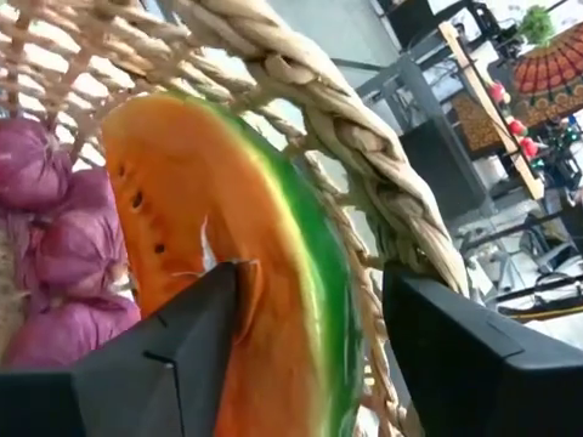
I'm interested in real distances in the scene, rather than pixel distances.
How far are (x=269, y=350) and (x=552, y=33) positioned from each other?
9.761 ft

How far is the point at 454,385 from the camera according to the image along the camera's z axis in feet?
0.236

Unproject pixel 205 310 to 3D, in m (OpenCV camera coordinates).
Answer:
(-0.017, 0.018, 0.075)

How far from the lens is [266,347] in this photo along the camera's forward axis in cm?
9.7

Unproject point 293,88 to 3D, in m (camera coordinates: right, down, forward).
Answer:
(0.000, -0.033, 0.101)

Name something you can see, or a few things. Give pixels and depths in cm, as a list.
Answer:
- watermelon slice (224, 196): 10.5 cm
- green rind (343, 318): 10.2 cm
- orange-red flesh (278, 291): 9.7 cm

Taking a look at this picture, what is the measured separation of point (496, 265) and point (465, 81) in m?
1.592

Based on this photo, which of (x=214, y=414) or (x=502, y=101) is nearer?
(x=214, y=414)

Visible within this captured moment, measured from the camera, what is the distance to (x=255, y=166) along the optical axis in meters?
0.102

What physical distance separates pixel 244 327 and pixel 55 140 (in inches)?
7.22

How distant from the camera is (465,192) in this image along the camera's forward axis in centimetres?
225.1

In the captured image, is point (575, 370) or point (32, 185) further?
point (32, 185)

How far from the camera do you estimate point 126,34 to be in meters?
0.129

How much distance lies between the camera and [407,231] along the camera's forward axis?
10.2 centimetres

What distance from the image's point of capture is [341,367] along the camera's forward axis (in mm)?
99

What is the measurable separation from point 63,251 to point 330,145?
15.4 centimetres

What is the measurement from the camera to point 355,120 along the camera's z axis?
0.331 ft

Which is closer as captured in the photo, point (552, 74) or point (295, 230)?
point (295, 230)
